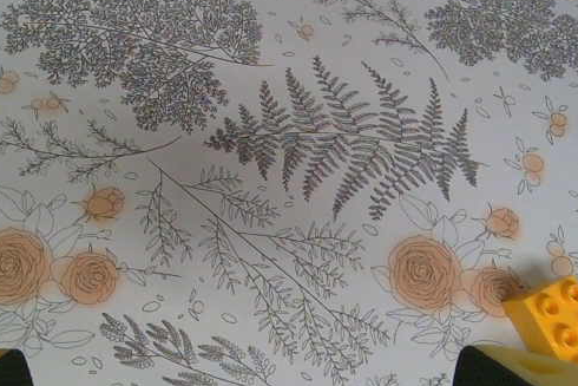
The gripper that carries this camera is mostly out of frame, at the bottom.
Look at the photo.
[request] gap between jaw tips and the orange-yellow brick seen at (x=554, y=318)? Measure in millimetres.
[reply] 203 mm
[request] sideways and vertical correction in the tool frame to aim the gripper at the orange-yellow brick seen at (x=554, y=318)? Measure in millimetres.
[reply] 155 mm to the right / 77 mm down
